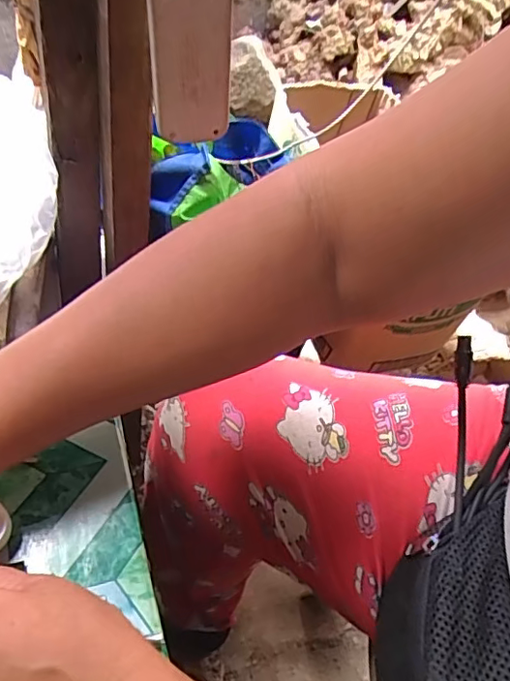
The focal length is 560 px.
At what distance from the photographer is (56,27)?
0.451 metres

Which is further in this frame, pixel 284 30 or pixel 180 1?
pixel 284 30

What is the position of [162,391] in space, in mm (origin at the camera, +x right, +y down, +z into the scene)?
(-49, 27, 291)

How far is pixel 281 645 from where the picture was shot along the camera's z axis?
79.9 centimetres

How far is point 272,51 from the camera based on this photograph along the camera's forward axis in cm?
136.5

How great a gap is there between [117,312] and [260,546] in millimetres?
248

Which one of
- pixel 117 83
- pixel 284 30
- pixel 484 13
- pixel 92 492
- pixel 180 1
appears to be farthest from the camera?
pixel 284 30

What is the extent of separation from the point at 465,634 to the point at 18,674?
8.60 inches

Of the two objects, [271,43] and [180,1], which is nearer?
[180,1]

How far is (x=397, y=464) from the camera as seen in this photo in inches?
15.54

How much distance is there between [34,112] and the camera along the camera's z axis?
0.644 metres

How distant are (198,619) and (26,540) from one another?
415 millimetres

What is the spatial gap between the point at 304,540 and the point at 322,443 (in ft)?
0.252

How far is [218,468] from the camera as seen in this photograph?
0.417m

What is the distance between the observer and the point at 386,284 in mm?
278

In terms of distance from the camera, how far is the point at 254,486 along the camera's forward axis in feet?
1.342

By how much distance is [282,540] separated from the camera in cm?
41.6

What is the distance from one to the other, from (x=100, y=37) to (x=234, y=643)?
2.535 feet

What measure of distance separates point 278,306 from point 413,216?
76 mm

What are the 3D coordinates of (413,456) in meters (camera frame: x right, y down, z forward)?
(0.113, 0.083, 0.398)

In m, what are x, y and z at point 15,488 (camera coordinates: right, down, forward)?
(-0.138, 0.085, 0.310)

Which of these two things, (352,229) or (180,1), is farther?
(180,1)

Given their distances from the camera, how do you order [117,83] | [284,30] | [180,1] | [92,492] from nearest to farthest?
1. [92,492]
2. [180,1]
3. [117,83]
4. [284,30]
